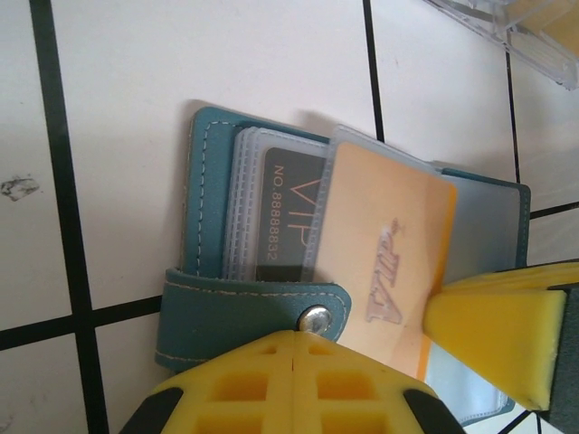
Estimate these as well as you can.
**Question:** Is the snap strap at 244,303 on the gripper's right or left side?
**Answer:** Left.

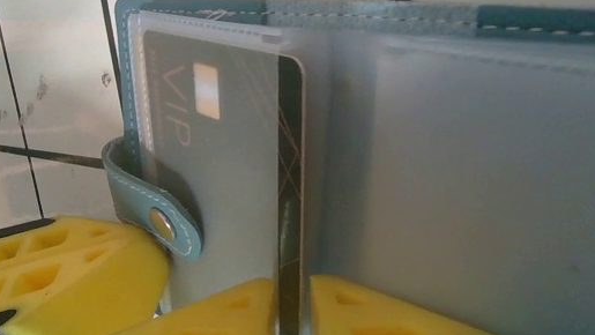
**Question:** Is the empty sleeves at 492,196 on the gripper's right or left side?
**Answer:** Right.

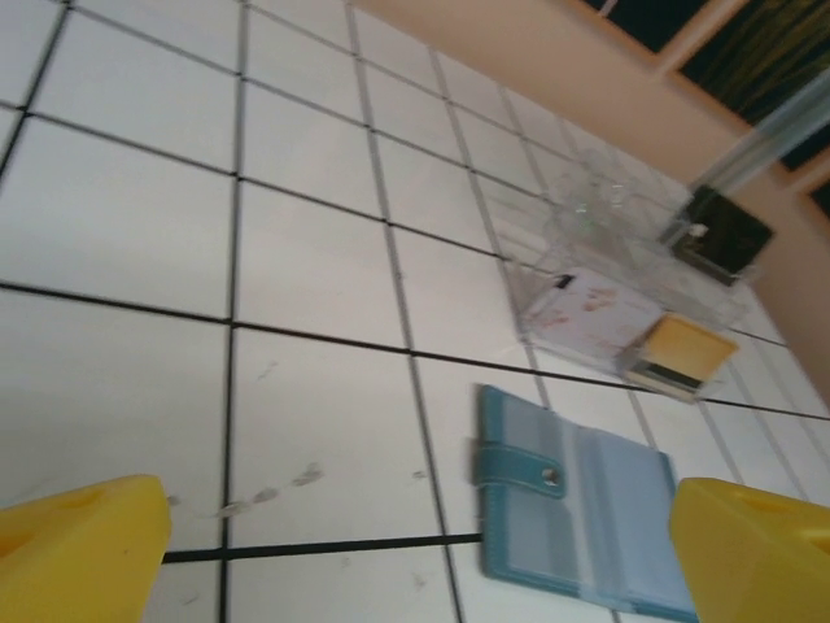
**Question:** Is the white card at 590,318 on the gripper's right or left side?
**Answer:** Right.

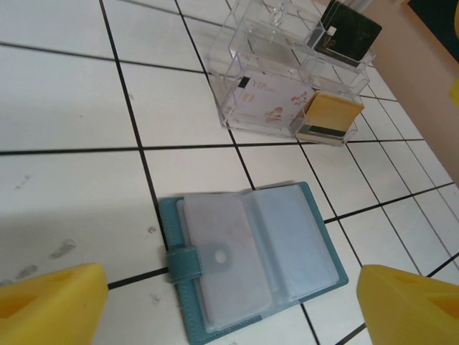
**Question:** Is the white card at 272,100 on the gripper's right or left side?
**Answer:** Right.

